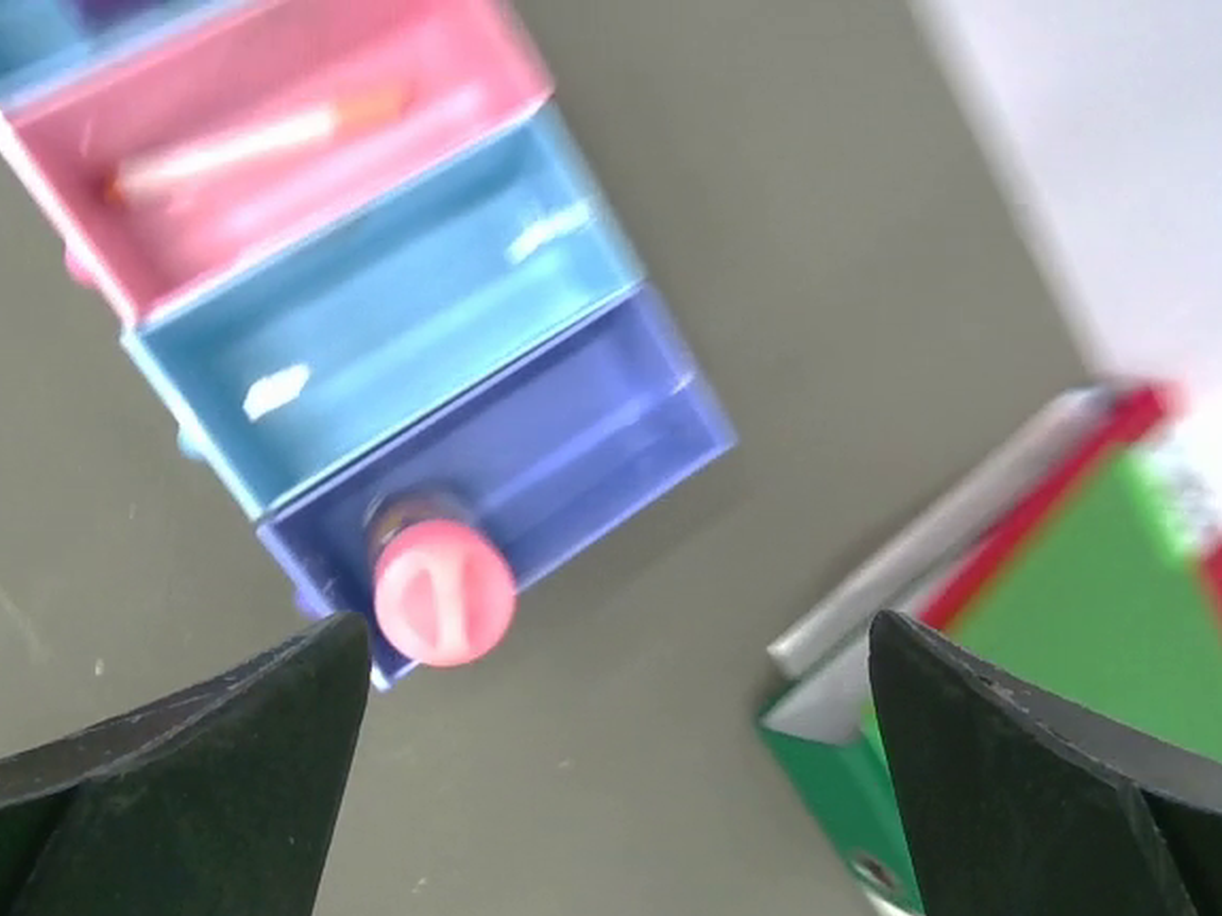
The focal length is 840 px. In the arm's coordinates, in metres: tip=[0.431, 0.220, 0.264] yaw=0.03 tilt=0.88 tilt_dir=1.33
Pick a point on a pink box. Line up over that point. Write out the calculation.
Pink box: at (264, 62)
Spot straight below the gripper: (505, 567)
Offset right in the picture ≈ -0.078 m
Offset up in the picture ≈ 0.186 m
Picture right, in the arm's axes = (cos(yaw), sin(yaw)) = (cos(0.03), sin(0.03)) = (1.000, 0.030)
Picture up, in the arm's axes = (-sin(yaw), cos(yaw)) = (-0.030, 1.000)
Move = offset right × picture right + offset up × picture up = -0.078 × (1.000, 0.030) + 0.186 × (-0.030, 1.000) = (-0.084, 0.184) m
New position = tip + move = (0.431, 0.220) + (-0.084, 0.184) = (0.347, 0.404) m
Distance to move = √((-0.084)² + 0.184²) = 0.202 m
Lined up already (within 0.02 m)? 0.202 ≥ 0.02, so no
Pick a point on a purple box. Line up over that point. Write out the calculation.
Purple box: at (581, 434)
Spot straight below the gripper: (505, 567)
Offset right in the picture ≈ 0.057 m
Offset up in the picture ≈ 0.050 m
Picture right, in the arm's axes = (cos(yaw), sin(yaw)) = (cos(0.03), sin(0.03)) = (1.000, 0.030)
Picture up, in the arm's axes = (-sin(yaw), cos(yaw)) = (-0.030, 1.000)
Move = offset right × picture right + offset up × picture up = 0.057 × (1.000, 0.030) + 0.050 × (-0.030, 1.000) = (0.056, 0.052) m
New position = tip + move = (0.431, 0.220) + (0.056, 0.052) = (0.487, 0.272) m
Distance to move = √(0.056² + 0.052²) = 0.076 m
Lined up already (within 0.02 m)? 0.076 ≥ 0.02, so no
